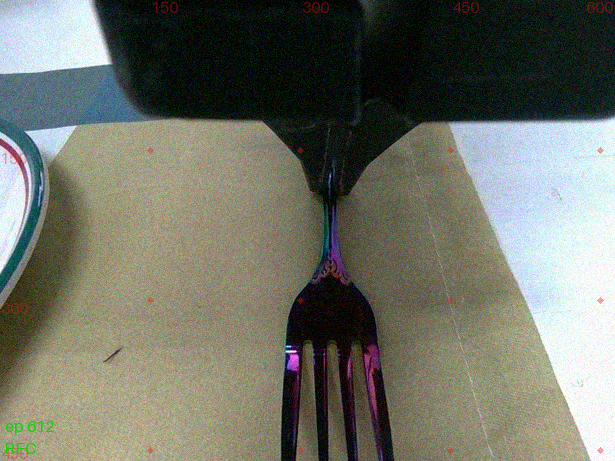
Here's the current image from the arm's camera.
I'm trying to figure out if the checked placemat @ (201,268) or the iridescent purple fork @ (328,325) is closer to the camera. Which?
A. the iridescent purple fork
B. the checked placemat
A.
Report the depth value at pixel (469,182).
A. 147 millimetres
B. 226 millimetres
A.
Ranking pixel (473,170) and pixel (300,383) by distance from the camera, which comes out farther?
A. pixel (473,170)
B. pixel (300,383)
A.
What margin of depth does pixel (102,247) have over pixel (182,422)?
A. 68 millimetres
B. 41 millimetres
B.
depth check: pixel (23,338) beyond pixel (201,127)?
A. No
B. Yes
A.
